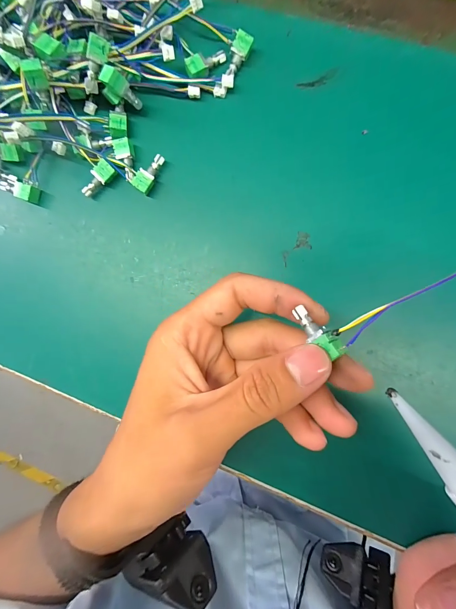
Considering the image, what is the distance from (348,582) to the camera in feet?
0.653

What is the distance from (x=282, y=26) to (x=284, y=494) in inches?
12.48

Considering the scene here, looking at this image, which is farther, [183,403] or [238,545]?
[238,545]

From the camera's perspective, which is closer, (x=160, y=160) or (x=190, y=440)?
(x=190, y=440)

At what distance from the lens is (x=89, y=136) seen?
20.7 cm

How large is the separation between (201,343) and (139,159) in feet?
0.494

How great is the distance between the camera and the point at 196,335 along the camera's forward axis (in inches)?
5.69

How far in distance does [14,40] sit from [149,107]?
0.080 meters

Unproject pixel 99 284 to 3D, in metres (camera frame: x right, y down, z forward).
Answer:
(-0.328, -0.050, 0.738)

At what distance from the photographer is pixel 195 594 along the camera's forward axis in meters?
0.156

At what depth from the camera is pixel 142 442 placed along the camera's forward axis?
0.418 ft

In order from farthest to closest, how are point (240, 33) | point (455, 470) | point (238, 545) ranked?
1. point (238, 545)
2. point (240, 33)
3. point (455, 470)

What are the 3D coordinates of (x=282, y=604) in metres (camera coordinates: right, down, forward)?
(0.039, 0.215, 0.208)

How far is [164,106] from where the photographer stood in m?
0.211

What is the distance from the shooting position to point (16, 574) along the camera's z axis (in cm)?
19.3

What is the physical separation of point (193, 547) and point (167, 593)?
22mm

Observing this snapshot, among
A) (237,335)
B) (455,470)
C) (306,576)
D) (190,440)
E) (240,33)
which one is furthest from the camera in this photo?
(306,576)

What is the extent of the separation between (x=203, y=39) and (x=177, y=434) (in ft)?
0.858

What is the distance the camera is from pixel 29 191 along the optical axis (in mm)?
210

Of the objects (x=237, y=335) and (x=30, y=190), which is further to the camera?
(x=30, y=190)

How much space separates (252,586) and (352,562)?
0.077 meters

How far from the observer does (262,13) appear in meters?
0.201

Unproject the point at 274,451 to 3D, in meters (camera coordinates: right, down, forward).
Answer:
(0.032, 0.102, 0.201)
